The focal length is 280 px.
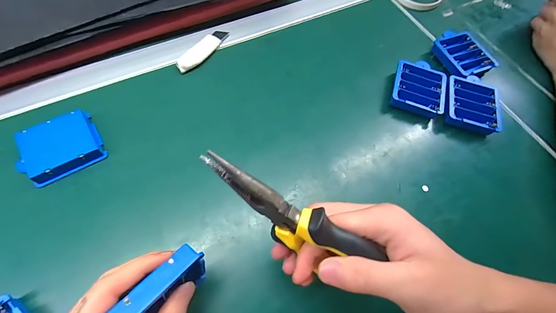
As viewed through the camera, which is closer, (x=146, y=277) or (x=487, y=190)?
(x=146, y=277)

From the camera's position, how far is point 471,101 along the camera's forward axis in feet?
1.138

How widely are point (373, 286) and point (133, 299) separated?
0.145m

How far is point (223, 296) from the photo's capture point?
0.254 m

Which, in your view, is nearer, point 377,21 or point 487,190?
point 487,190

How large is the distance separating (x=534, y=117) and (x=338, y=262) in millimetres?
358

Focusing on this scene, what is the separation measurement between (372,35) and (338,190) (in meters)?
0.273

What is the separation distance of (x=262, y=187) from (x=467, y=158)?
0.291 metres

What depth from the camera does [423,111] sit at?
34.4cm

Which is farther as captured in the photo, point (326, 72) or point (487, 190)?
point (326, 72)

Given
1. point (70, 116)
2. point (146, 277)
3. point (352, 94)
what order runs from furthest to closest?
point (352, 94) > point (70, 116) > point (146, 277)

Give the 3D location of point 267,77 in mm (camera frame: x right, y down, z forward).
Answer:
(-15, -107, 375)

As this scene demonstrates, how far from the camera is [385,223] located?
7.12 inches

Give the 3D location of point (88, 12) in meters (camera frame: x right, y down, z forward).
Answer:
(-0.216, -0.164, 0.317)

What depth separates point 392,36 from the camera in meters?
0.427

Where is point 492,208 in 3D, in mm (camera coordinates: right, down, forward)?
(240, 58, 311)

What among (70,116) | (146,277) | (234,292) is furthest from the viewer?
(70,116)

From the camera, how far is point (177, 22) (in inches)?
14.70

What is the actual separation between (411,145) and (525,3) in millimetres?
380

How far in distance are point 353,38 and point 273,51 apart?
13.3 cm

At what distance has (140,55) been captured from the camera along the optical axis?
35.6 centimetres

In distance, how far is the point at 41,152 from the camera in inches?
10.76

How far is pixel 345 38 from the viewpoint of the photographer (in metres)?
0.418
